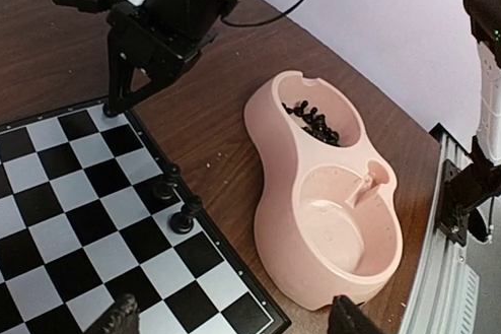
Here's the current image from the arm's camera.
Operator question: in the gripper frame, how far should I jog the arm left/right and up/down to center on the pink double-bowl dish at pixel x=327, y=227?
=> Right by 0.097 m, down by 0.141 m.
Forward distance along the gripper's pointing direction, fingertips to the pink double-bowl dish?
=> 0.211 m.
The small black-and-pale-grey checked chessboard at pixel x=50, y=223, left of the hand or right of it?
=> Left.
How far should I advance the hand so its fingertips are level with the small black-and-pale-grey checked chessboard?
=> 0.116 m.
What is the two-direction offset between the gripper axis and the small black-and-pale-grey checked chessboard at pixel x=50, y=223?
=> Left by 0.139 m, down by 0.066 m.
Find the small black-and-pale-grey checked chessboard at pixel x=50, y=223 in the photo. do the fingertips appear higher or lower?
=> Lower.
